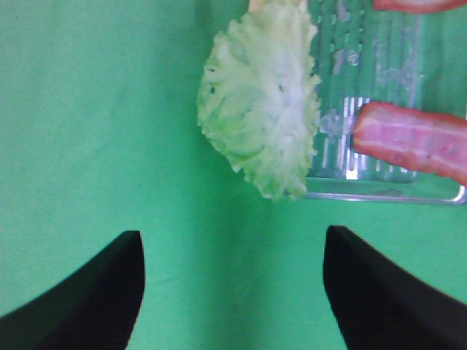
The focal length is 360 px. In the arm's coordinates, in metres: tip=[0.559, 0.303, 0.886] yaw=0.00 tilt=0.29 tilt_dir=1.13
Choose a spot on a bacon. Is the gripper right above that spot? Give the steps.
Bacon: pixel (416, 140)
Spot straight below the gripper: (202, 180)
Offset right in the image: about 0.155 m
Offset up in the image: about 0.033 m
Image right, in the arm's axes = (cos(yaw), sin(yaw)) = (cos(0.00), sin(0.00)) = (1.000, 0.000)
Image up, in the arm's axes = (-sin(yaw), cos(yaw)) = (0.000, 1.000)
Move = offset right * image right + offset up * image up = 0.155 * (1.000, 0.000) + 0.033 * (0.000, 1.000) = (0.155, 0.033) m
Target = tip + move = (0.559, 0.303) + (0.155, 0.033) = (0.714, 0.336) m
Distance to move = sqrt(0.155^2 + 0.033^2) = 0.158 m
Lined up (within 0.02 m)? 0.158 >= 0.02, so no
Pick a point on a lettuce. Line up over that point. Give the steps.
Lettuce: pixel (258, 103)
Spot straight below the gripper: (202, 180)
Offset right in the image: about 0.027 m
Offset up in the image: about 0.055 m
Image right, in the arm's axes = (cos(yaw), sin(yaw)) = (cos(0.00), sin(0.00)) = (1.000, 0.000)
Image up, in the arm's axes = (-sin(yaw), cos(yaw)) = (0.000, 1.000)
Move = offset right * image right + offset up * image up = 0.027 * (1.000, 0.000) + 0.055 * (0.000, 1.000) = (0.027, 0.055) m
Target = tip + move = (0.559, 0.303) + (0.027, 0.055) = (0.586, 0.358) m
Distance to move = sqrt(0.027^2 + 0.055^2) = 0.061 m
Lined up before the move (within 0.02 m)? 0.061 >= 0.02, so no
